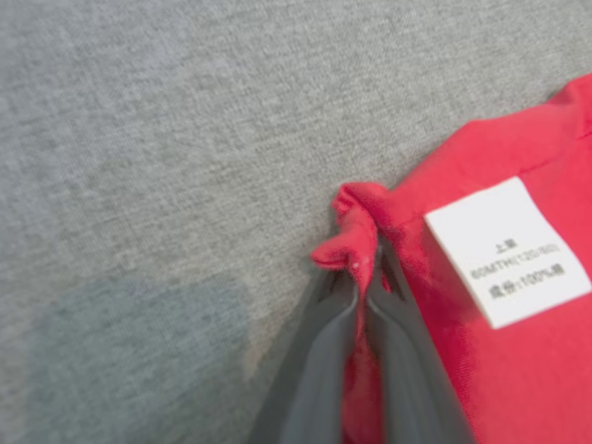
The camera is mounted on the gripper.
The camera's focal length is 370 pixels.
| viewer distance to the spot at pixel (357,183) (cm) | 9.4 |
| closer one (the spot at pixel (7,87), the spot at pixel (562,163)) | spot at pixel (7,87) |
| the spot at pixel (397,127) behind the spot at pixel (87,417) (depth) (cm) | 2.6 |
